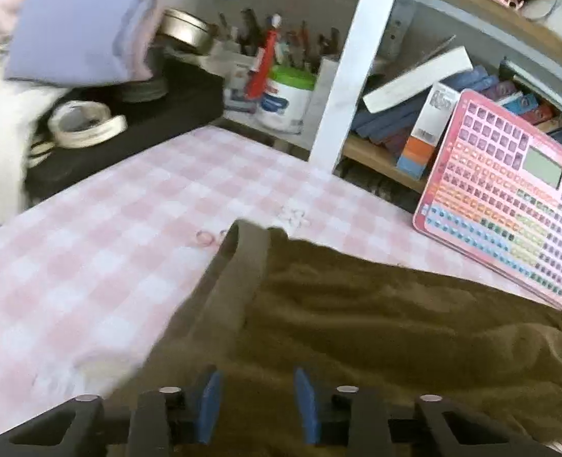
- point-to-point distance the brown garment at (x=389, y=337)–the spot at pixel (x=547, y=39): 43.8cm.
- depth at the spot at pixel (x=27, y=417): 17.2cm.
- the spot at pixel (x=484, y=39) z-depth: 59.4cm.
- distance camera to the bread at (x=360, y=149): Not in frame.
